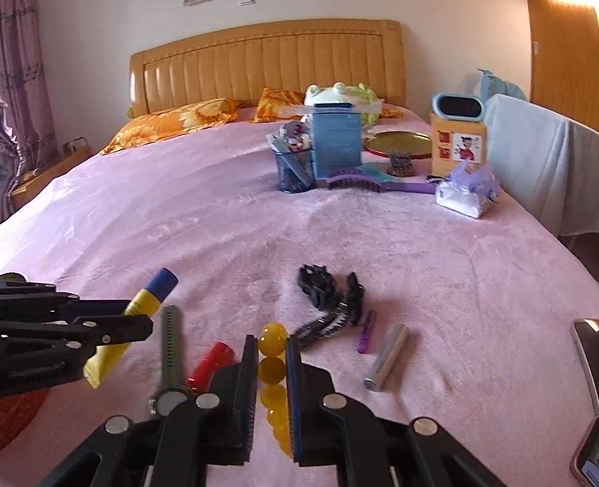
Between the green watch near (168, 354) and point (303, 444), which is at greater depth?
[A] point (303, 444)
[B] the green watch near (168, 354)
[B]
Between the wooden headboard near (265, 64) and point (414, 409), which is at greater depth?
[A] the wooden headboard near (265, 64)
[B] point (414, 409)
[A]
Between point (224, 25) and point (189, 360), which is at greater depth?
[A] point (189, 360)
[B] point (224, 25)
[B]
